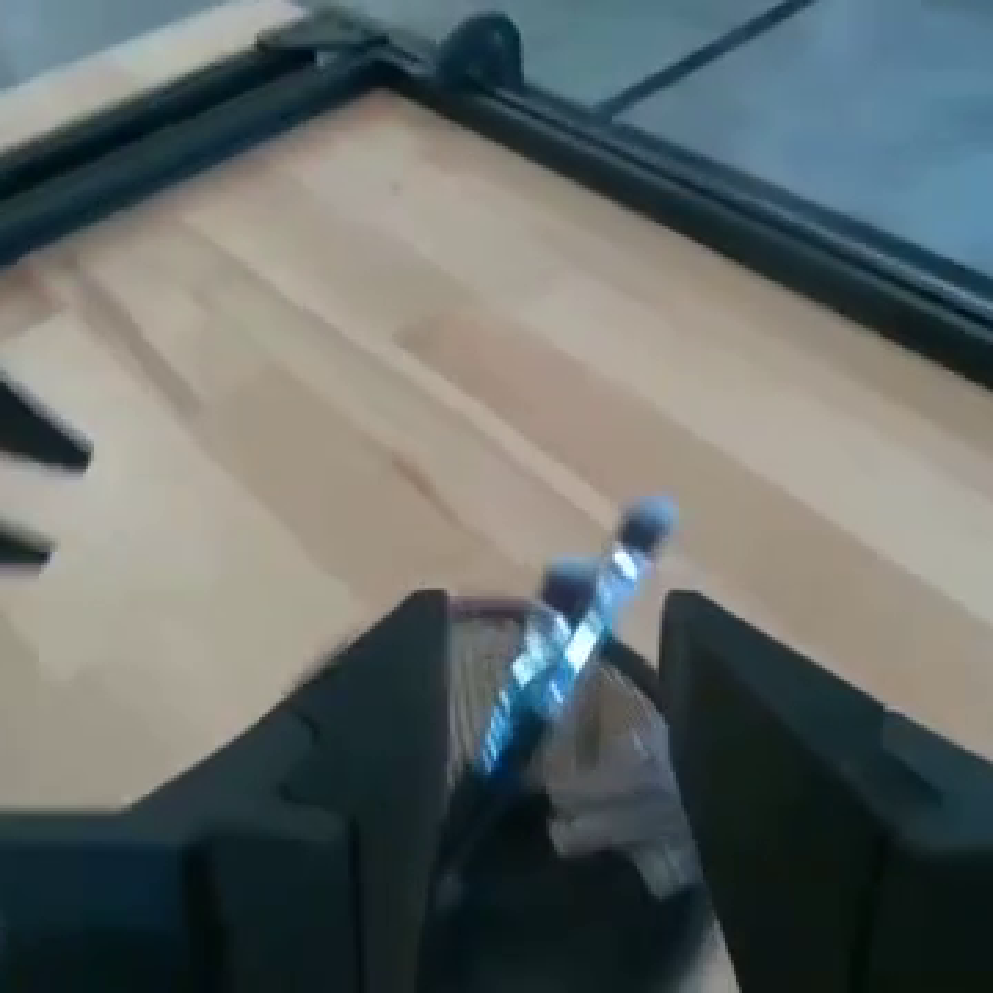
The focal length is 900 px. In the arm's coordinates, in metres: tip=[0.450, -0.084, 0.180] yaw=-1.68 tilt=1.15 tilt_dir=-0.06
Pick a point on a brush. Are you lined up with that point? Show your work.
Brush: at (561, 641)
Spot straight below the gripper: (582, 891)
Error right in the picture ≈ -0.001 m
Error up in the picture ≈ 0.042 m
Picture right, in the arm's axes = (cos(yaw), sin(yaw)) = (cos(-1.68), sin(-1.68)) = (-0.109, -0.994)
Picture up, in the arm's axes = (-sin(yaw), cos(yaw)) = (0.994, -0.109)
Move = error right * picture right + error up * picture up = -0.001 * (-0.109, -0.994) + 0.042 * (0.994, -0.109) = (0.042, -0.004) m
Goal = tip + move = (0.450, -0.084) + (0.042, -0.004) = (0.492, -0.088) m
Length of the move = sqrt(0.042^2 + (-0.004)^2) = 0.042 m
Lined up (within 0.02 m)? 0.042 >= 0.02, so no
